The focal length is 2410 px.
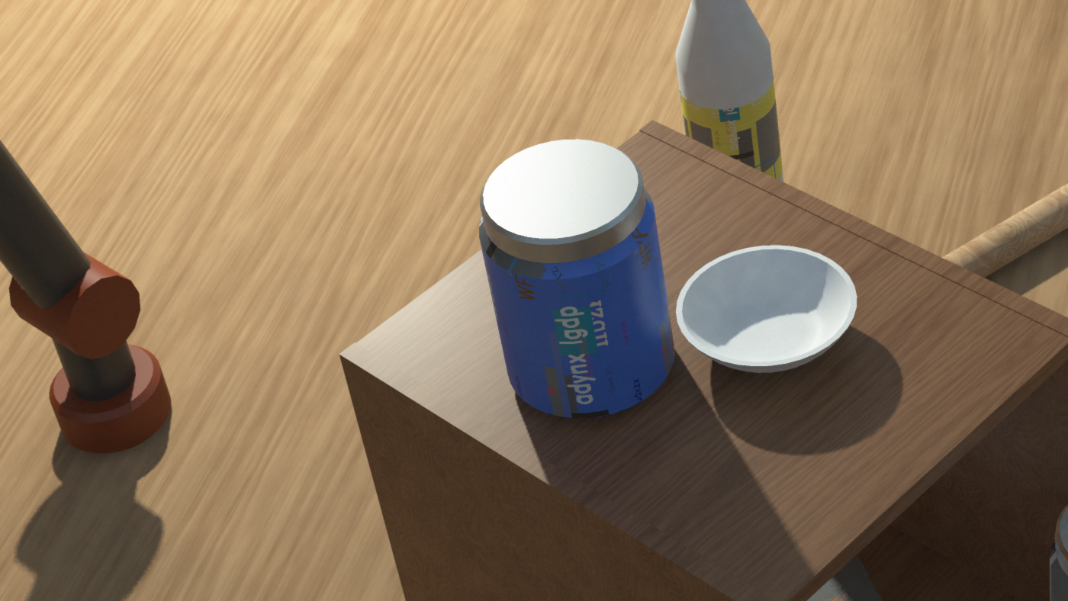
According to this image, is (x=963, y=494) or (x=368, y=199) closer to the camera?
(x=963, y=494)

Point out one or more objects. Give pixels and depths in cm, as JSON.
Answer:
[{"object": "jar", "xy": [576, 278], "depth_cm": 109.7}]

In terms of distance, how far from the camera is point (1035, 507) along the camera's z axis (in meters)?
1.256

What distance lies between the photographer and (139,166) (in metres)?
1.750

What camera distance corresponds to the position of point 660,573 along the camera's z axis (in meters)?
1.100

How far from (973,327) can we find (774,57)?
597 mm

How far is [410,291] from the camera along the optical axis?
5.250 feet

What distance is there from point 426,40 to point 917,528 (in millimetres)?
641

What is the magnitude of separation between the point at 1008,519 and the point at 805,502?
8.71 inches

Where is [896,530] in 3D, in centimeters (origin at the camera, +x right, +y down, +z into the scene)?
(20.6, 13.0, 136.5)

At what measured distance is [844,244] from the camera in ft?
4.041

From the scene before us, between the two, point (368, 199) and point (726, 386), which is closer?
point (726, 386)

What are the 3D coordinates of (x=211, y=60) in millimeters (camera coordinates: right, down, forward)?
(-246, -183, 1839)

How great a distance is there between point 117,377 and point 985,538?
549 mm

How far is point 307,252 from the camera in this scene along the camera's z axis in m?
1.647

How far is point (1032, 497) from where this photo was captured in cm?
125.3

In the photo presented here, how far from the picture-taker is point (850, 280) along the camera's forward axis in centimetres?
117.7

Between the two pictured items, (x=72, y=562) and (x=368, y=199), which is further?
(x=368, y=199)
